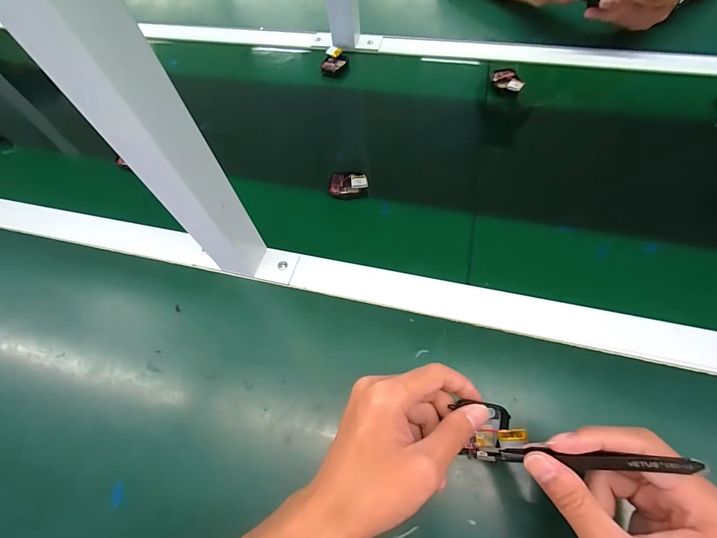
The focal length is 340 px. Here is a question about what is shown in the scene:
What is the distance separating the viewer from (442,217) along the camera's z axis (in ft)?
1.336

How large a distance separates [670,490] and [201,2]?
97.0 centimetres

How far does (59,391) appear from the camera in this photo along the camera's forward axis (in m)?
0.323

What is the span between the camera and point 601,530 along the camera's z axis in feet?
0.601

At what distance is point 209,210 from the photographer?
0.904 ft

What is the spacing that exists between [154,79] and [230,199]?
0.110m

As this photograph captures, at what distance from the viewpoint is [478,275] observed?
35.6 centimetres

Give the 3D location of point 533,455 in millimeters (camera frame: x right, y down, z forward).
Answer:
(110, 117, 212)

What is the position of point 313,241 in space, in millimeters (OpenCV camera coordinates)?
(-54, -33, 407)

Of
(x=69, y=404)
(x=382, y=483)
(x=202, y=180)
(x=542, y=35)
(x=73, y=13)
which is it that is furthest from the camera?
(x=542, y=35)

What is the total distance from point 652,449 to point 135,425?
0.391 m

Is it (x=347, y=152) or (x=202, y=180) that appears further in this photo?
(x=347, y=152)

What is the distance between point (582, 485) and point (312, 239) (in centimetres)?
32.4

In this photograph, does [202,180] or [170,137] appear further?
[202,180]

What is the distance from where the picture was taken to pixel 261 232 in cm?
37.7

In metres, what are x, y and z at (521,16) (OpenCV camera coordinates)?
(0.290, -0.449, 0.600)

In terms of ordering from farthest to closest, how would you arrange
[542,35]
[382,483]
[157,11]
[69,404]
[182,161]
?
[157,11]
[542,35]
[69,404]
[182,161]
[382,483]

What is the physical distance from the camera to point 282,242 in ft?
1.286

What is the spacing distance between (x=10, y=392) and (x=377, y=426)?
1.272 ft

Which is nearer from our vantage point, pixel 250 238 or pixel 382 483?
pixel 382 483

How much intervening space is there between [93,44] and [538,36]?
2.309ft

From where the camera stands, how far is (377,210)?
41.6 cm

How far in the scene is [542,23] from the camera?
1.942ft
